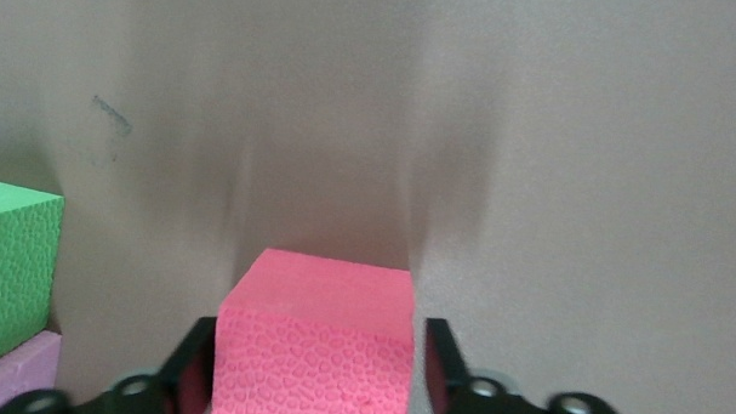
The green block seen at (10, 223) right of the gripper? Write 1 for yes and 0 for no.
0

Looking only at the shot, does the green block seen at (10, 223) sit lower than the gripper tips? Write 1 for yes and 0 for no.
0

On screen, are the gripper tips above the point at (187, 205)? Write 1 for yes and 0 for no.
0

